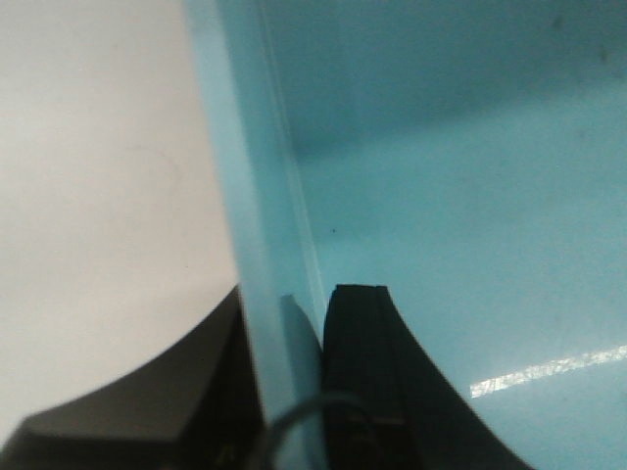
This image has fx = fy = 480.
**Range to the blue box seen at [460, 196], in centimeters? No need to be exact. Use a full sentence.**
Seen from the camera, the blue box seen at [460, 196] lies at a depth of 18 centimeters.

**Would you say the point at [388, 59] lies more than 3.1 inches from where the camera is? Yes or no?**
Yes

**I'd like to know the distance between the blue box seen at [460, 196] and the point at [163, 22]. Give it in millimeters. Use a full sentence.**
Taking depth into account, the blue box seen at [460, 196] and the point at [163, 22] are 132 millimeters apart.

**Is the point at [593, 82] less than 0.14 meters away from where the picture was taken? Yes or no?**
No

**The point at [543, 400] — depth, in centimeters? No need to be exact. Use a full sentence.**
The distance between the lens and the point at [543, 400] is 18 centimeters.

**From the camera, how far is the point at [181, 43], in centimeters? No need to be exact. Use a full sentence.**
In this image, the depth of the point at [181, 43] is roughly 19 centimeters.

